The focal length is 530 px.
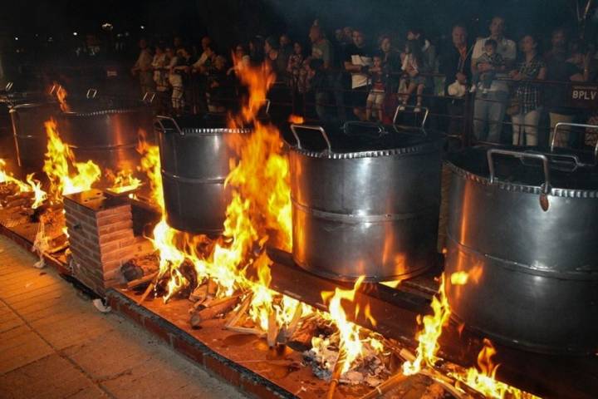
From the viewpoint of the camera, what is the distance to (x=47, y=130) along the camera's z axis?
1044 cm

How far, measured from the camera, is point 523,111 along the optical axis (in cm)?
765

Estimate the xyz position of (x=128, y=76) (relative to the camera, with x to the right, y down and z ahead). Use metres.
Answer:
(-5.74, -4.15, 17.98)

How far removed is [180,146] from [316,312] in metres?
2.38

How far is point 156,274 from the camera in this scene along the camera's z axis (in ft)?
20.6

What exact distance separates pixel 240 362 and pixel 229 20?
1286 centimetres

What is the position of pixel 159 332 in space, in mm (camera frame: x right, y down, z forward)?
(-1404, 1345, 5395)

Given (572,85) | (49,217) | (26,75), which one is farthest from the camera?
(26,75)

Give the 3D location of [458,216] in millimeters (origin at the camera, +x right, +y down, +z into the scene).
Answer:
(1110, 119, 3730)

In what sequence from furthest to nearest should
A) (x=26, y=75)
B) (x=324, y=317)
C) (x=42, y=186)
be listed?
(x=26, y=75)
(x=42, y=186)
(x=324, y=317)

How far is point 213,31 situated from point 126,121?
800 centimetres

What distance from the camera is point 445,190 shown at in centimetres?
619

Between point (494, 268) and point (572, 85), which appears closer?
point (494, 268)

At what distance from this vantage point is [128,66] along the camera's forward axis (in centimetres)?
1975

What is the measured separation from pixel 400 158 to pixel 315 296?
1.49 m

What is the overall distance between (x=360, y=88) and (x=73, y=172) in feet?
17.5

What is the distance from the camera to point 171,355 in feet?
17.1

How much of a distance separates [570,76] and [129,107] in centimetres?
694

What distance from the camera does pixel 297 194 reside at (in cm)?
473

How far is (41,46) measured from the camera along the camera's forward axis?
23125 millimetres

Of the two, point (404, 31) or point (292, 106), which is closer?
point (292, 106)

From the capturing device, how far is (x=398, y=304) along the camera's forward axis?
445cm

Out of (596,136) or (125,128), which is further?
(125,128)
